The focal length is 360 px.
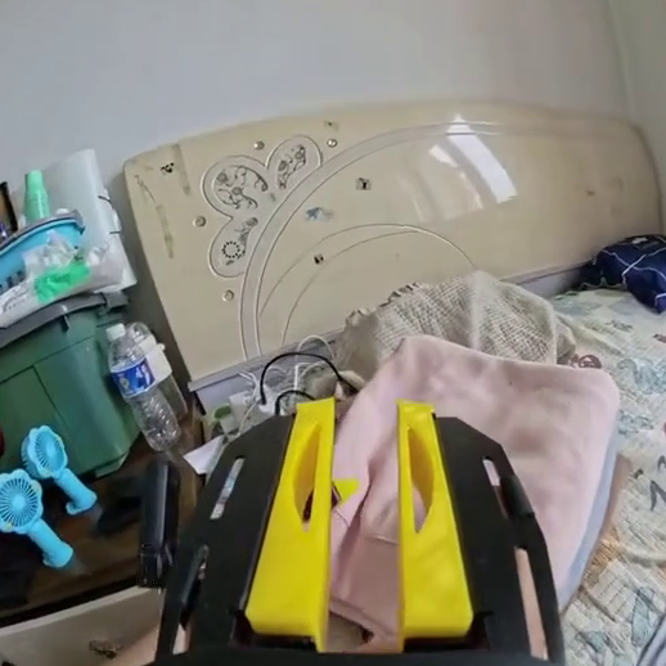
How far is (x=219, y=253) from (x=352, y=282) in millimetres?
368

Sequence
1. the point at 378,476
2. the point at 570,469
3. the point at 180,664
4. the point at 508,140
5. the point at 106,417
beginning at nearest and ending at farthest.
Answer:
the point at 180,664 < the point at 570,469 < the point at 378,476 < the point at 106,417 < the point at 508,140

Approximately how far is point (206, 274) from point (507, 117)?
116.1 centimetres

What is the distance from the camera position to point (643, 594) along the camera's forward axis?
251 mm

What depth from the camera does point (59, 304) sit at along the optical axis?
57.8 cm

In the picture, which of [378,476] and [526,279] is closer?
[378,476]

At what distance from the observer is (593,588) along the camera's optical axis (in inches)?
11.37

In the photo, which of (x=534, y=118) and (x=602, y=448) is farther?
(x=534, y=118)

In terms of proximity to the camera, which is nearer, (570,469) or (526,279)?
(570,469)

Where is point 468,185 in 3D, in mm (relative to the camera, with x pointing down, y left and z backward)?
(-492, -425, -1102)

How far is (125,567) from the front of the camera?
0.464 metres

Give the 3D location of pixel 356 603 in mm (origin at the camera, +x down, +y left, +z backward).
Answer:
(271, -21, -299)

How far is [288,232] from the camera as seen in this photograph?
3.190 ft

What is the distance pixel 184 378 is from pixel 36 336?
17.15 inches

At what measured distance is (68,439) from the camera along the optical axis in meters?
0.626

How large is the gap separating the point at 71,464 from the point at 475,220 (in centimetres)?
128.8

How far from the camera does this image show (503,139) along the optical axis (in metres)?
1.135

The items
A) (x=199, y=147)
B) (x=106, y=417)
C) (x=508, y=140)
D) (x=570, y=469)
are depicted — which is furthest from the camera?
(x=508, y=140)

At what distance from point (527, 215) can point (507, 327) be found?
0.671 metres

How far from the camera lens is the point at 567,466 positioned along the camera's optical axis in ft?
1.029

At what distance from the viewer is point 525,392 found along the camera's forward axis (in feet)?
1.418

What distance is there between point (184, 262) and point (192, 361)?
261mm

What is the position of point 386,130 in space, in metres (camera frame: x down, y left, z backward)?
(-0.623, -0.150, -1.035)
